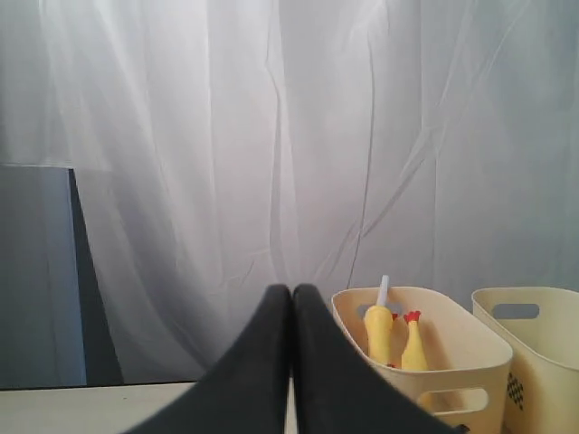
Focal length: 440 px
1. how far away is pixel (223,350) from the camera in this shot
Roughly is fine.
about 89 cm
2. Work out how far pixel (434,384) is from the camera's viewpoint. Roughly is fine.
about 47 cm
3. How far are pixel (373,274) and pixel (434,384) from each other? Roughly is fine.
about 38 cm
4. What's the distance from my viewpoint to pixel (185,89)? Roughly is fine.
about 77 cm
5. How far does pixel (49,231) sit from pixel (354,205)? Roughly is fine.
about 60 cm
